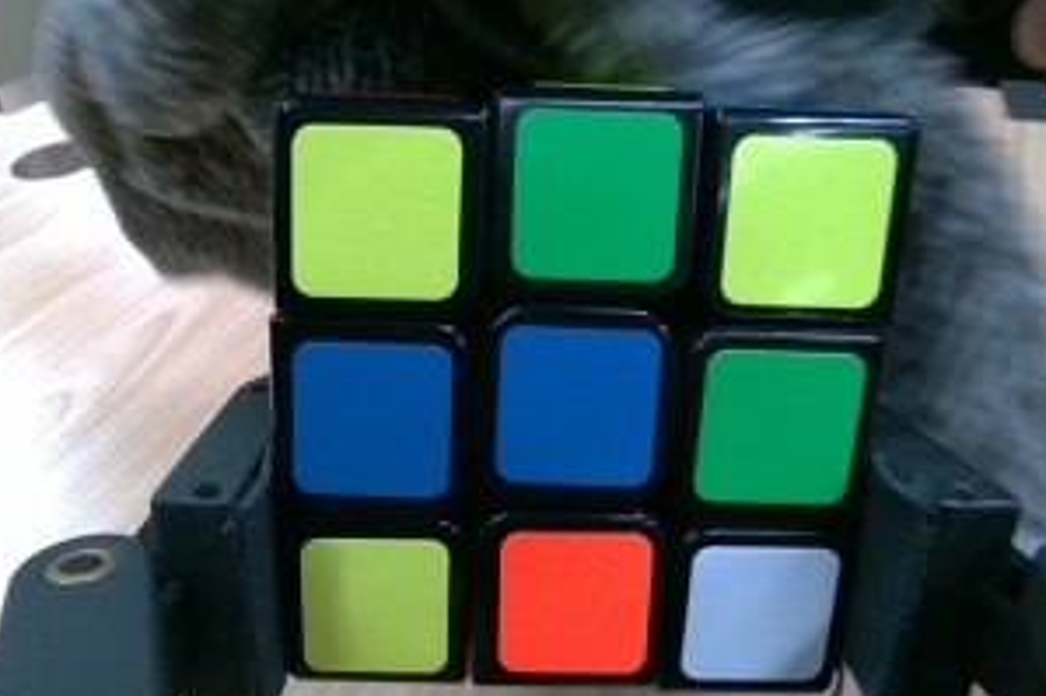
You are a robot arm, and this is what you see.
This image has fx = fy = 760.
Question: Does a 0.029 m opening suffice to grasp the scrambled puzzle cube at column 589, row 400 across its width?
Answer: No

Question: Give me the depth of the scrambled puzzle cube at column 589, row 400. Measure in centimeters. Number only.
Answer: 7.6

